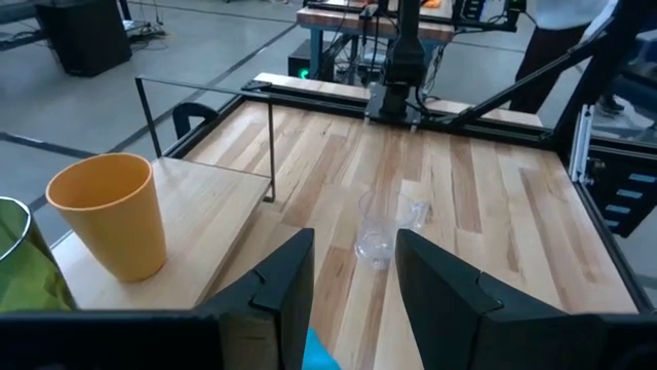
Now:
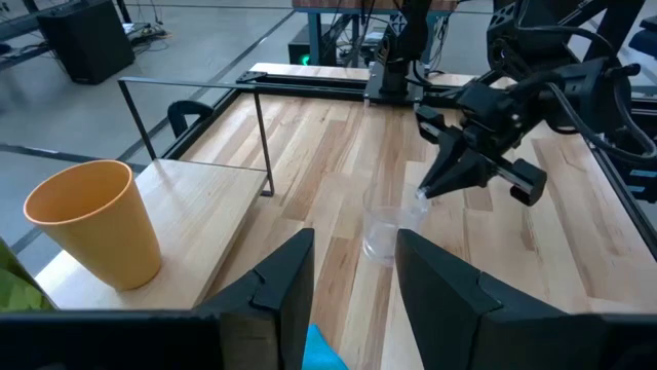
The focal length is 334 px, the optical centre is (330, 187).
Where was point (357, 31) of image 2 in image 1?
[356, 51]
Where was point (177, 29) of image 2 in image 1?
[177, 31]
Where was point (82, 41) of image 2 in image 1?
[80, 34]
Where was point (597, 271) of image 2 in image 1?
[575, 294]
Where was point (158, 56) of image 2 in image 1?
[156, 55]
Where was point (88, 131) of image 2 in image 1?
[78, 123]
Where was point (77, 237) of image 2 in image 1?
[93, 226]
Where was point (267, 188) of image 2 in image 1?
[269, 194]
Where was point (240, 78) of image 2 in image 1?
[245, 86]
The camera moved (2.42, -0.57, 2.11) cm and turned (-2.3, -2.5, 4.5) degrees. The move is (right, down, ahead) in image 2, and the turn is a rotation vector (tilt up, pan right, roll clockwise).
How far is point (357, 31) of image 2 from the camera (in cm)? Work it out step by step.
Same point in image 1: (356, 51)
Lens distortion: small
Without the rotation = (356, 51) rotated by (2.3, 2.5, -4.5) degrees = (360, 32)
Disparity in x = 360 - 357 = 3 px, too small to triangulate
Estimated depth ~ 277.2 cm
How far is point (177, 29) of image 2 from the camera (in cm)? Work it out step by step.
Same point in image 1: (177, 31)
Lens distortion: small
Without the rotation = (177, 31) rotated by (2.3, 2.5, -4.5) degrees = (179, 30)
Disparity in x = 179 - 177 = 2 px, too small to triangulate
Estimated depth ~ 418.2 cm
